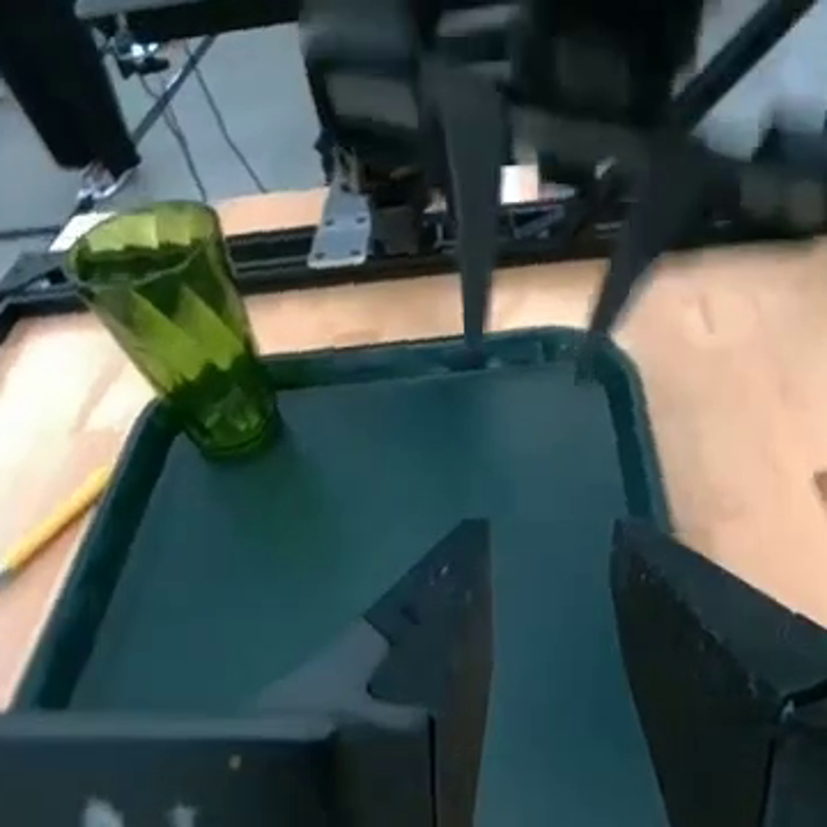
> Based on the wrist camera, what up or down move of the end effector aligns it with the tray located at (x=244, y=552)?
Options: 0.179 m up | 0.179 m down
0.179 m down
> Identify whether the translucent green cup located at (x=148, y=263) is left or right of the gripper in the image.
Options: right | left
left
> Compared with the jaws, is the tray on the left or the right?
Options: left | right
left
